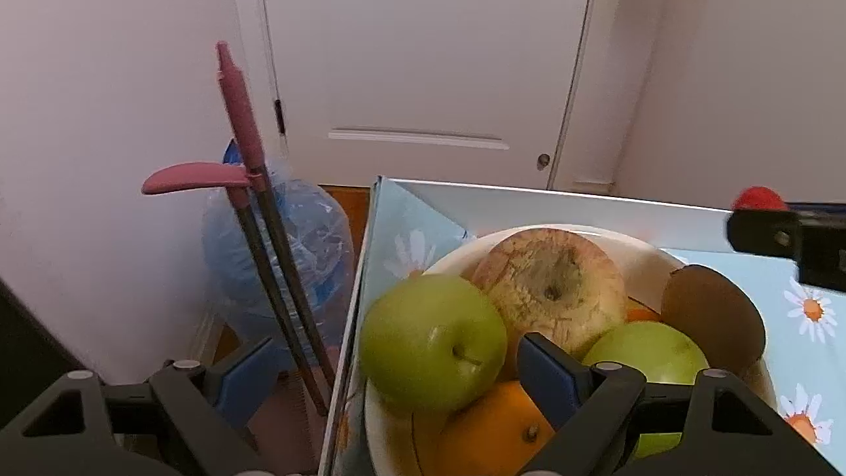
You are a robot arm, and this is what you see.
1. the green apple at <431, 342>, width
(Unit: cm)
5.3 centimeters
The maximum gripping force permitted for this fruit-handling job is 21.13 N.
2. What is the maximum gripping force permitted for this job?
21.13 N
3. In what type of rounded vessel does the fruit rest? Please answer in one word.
Bowl
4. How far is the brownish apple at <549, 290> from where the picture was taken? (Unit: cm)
19.2 centimeters
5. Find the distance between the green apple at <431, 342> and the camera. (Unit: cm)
16.1 centimeters
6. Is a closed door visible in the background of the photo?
Yes, it is.
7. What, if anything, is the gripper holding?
The gripper is not holding anything.
